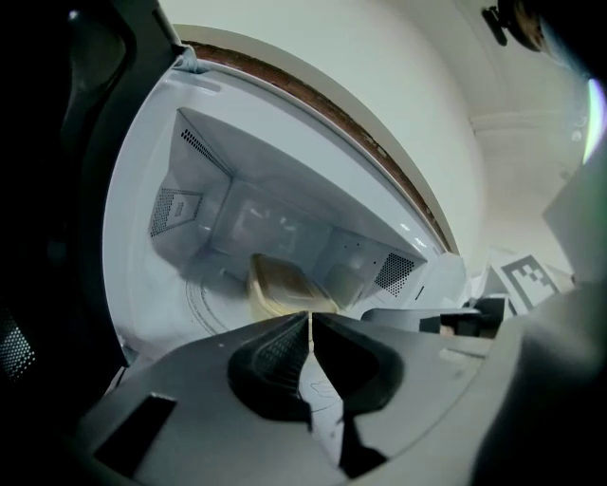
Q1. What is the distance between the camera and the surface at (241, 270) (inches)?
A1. It's 11.0in away.

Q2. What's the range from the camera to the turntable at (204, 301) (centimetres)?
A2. Approximately 15.0cm.

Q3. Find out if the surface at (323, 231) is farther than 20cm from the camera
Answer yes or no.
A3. yes

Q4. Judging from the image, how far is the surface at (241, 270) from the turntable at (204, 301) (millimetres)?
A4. Straight line: 130mm.

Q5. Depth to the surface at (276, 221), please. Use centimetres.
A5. Around 34.4cm.

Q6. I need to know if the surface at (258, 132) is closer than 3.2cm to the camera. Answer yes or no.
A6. no

